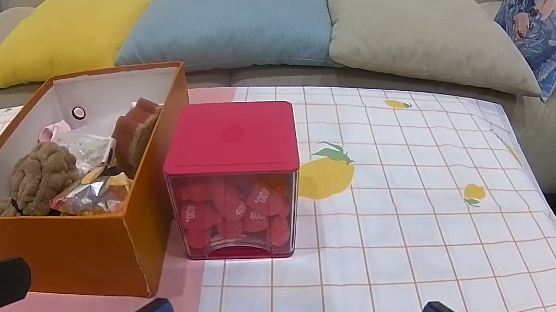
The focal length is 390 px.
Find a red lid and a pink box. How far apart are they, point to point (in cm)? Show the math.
Red lid: pixel (216, 136), depth ≈ 35.4 cm
Pink box: pixel (230, 169), depth ≈ 32.3 cm
Offset in the image plane ≈ 4.0 cm
Depth offset = 35.4 - 32.3 = 3.1 cm
Total distance = √(offset in the image plane² + depth offset²) = √(4.0² + 3.1²) = 5.1 cm
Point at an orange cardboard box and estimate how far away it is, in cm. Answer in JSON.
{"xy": [114, 254], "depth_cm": 31.1}
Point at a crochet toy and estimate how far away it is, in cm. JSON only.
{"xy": [44, 171], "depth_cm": 34.6}
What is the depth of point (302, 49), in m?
0.68
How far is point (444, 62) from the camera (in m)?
0.66
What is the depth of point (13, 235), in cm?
28.6
